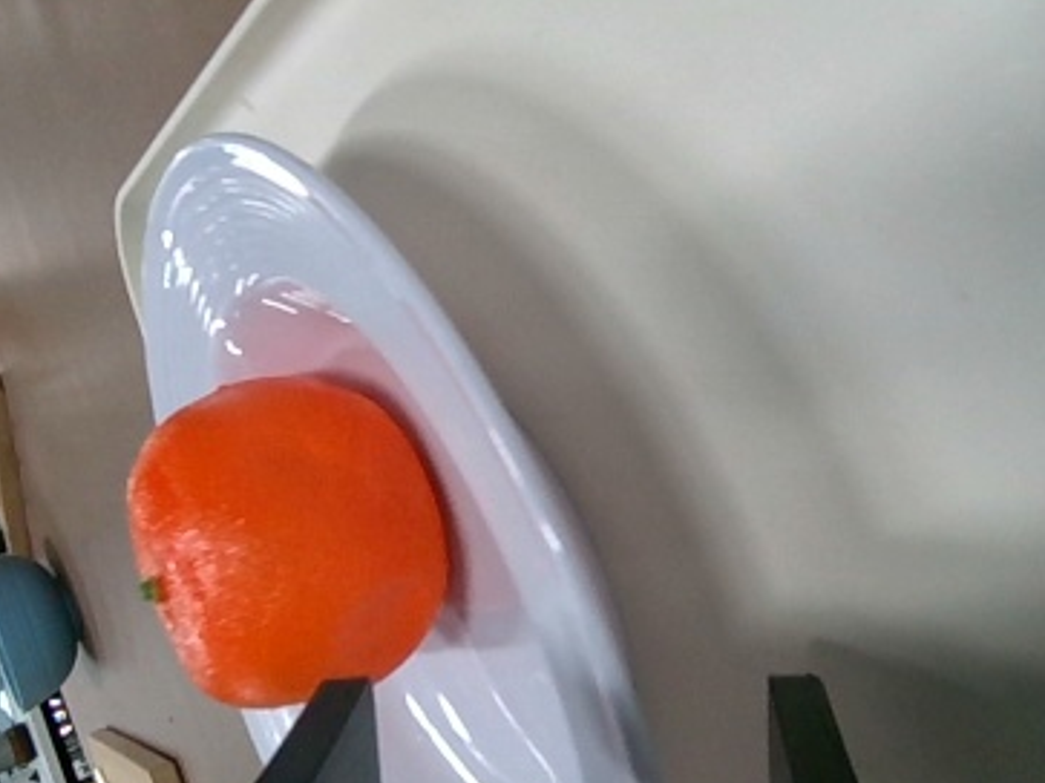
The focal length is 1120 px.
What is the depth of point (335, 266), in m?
0.197
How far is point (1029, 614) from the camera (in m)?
0.134
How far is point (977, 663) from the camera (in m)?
0.143
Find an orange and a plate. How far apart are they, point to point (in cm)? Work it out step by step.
Orange: at (286, 539), depth ≈ 22.1 cm
Plate: at (260, 240), depth ≈ 22.5 cm
Difference in the image plane ≈ 6.0 cm
Depth difference = 22.5 - 22.1 = 0.4 cm
Distance = sqrt(difference in the image plane^2 + depth difference^2) = sqrt(6.0^2 + 0.4^2) = 6.0 cm
